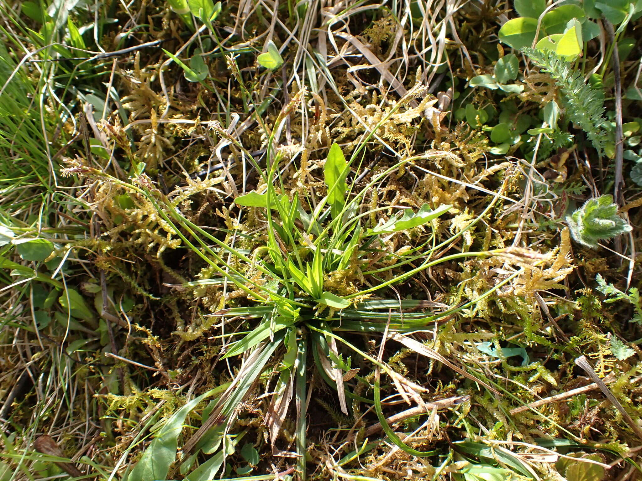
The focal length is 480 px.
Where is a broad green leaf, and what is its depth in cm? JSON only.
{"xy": [411, 219], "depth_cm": 16.4}
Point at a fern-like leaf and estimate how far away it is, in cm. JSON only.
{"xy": [574, 95], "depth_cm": 19.1}
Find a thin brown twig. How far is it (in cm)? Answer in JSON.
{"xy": [416, 412], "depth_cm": 17.7}
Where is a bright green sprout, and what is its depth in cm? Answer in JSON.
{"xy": [597, 222], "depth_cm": 17.8}
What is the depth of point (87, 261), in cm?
20.6
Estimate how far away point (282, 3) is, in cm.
22.9
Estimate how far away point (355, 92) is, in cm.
21.9
